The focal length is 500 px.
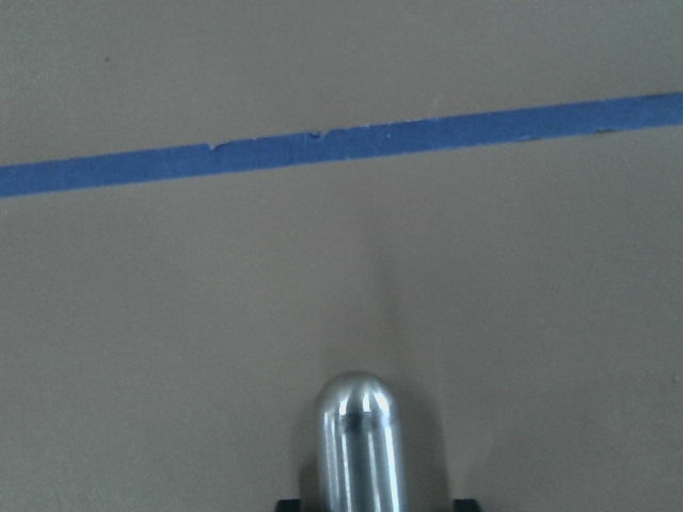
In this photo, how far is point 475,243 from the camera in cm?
15.4

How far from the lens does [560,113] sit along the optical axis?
5.99 inches

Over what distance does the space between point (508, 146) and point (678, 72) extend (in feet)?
0.186

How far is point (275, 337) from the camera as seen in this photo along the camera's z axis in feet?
0.512

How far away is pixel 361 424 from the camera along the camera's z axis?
0.489ft

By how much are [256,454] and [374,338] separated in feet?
0.173

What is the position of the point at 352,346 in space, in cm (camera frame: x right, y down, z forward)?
(0.3, 2.7, 15.6)

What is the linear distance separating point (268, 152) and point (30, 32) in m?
0.084

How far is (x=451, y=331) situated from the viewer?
155 millimetres

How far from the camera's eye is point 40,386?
0.519ft

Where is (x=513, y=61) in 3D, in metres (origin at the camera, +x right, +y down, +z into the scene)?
(0.053, -0.061, 0.152)

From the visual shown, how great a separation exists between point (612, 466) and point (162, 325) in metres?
0.148

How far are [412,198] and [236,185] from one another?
5.5cm

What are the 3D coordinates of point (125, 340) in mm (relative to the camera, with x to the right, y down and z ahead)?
(-69, 26, 157)

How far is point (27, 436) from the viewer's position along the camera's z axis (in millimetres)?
159

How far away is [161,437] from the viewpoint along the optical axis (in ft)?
0.518

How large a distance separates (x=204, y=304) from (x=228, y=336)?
0.013 m

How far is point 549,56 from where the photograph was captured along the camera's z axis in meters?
0.152
